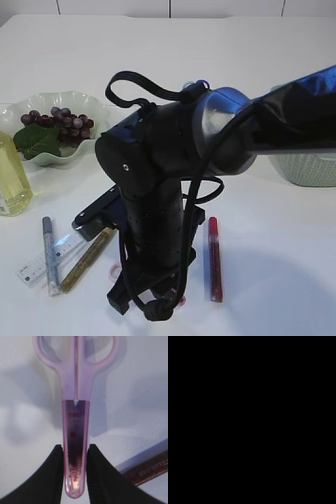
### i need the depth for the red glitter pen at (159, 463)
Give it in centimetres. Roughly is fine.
15

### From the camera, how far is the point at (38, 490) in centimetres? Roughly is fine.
7

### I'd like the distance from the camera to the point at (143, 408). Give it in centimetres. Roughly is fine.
14

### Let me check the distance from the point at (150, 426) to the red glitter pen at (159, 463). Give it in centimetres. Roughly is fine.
3

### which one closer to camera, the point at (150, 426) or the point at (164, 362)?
point at (164, 362)

